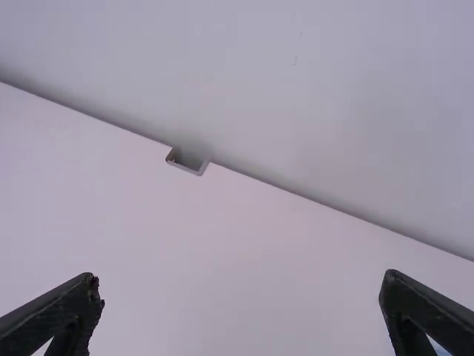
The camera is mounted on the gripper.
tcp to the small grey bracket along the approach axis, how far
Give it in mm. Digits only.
392
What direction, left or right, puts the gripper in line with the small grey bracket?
left
